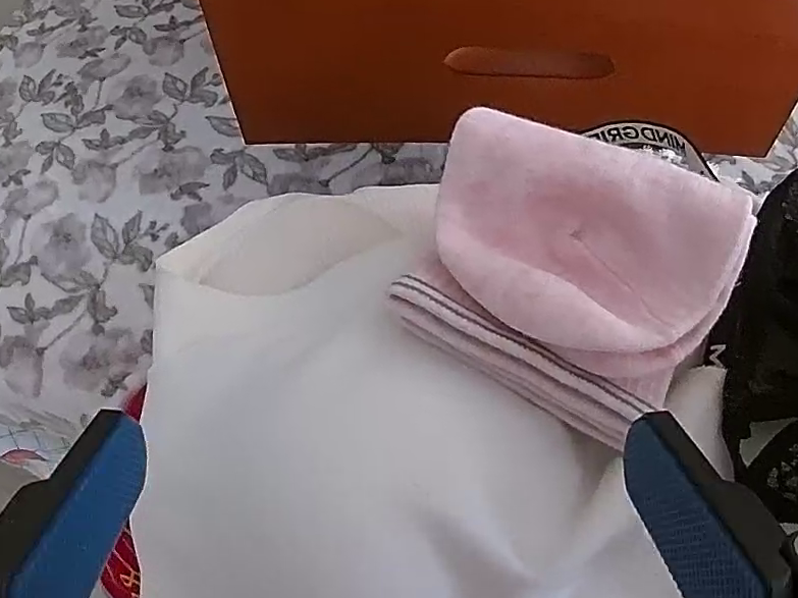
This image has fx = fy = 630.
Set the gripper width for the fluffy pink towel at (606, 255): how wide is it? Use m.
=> 0.05 m
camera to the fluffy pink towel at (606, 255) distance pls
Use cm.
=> 16 cm
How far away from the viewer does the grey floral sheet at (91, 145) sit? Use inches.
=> 23 in
